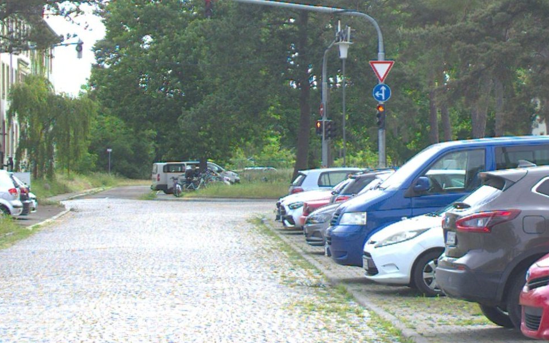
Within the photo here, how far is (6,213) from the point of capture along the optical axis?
46.6m

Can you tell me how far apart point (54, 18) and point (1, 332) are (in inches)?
2146

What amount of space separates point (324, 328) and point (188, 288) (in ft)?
18.0

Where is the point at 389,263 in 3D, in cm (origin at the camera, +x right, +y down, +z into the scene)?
(142, 112, 2414)

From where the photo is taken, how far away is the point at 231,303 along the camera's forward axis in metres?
22.4

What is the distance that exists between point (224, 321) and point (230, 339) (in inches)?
84.2

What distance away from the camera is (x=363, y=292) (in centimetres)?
2473

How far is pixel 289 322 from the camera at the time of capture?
1936 centimetres

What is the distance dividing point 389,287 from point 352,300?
266cm

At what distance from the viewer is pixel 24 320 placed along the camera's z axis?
19198 millimetres

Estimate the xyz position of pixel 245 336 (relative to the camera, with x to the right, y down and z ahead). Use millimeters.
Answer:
(-255, 1449, 17287)

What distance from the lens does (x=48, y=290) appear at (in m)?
23.7

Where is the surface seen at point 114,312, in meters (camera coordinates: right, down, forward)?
(-1.62, 1.43, 19.90)

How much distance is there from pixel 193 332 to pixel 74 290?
6.27 m

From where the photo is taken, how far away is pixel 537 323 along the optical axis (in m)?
16.0

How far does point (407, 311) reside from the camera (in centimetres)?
2153

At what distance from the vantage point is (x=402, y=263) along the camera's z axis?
79.1 ft
